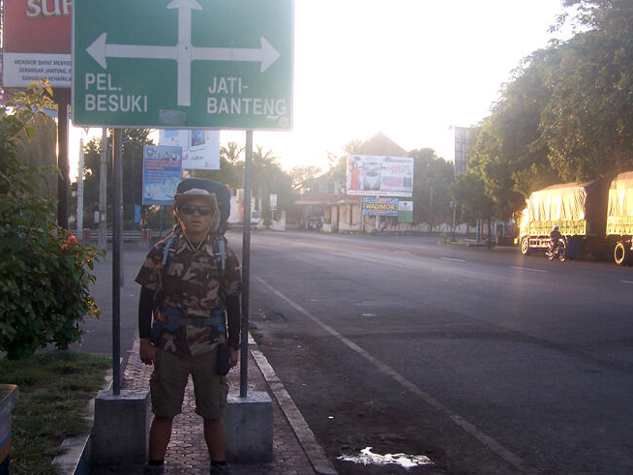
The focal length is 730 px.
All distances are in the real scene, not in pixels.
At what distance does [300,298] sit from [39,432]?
10517 mm

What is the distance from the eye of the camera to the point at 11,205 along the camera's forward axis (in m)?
3.15

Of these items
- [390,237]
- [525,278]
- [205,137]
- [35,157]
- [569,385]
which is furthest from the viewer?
[390,237]

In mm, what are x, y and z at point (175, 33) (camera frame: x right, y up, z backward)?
(-915, 1328, -4825)

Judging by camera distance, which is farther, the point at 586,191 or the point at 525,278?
the point at 586,191

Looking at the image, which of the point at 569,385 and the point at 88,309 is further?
the point at 569,385

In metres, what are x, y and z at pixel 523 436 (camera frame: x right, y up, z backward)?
(1.55, -1.50, -5.46)

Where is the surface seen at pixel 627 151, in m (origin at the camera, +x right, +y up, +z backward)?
(12.66, 3.50, -29.63)

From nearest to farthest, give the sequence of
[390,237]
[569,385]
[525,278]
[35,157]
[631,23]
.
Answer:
[35,157] → [569,385] → [525,278] → [631,23] → [390,237]

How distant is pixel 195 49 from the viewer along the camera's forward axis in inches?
190

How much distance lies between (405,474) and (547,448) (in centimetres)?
117

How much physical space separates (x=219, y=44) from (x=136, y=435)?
8.37 feet

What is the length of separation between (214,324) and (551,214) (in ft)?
99.9

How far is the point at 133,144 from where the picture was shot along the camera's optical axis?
111 feet

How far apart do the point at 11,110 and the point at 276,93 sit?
5.60 ft

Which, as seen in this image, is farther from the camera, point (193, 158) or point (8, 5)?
point (193, 158)

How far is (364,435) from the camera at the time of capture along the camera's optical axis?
5562mm

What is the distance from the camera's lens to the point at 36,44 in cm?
754

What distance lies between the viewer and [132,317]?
38.4 feet

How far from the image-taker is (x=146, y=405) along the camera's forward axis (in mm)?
4655

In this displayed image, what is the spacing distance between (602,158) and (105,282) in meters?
21.6

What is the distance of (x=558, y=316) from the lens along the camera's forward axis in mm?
11756

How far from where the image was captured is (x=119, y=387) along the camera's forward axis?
183 inches
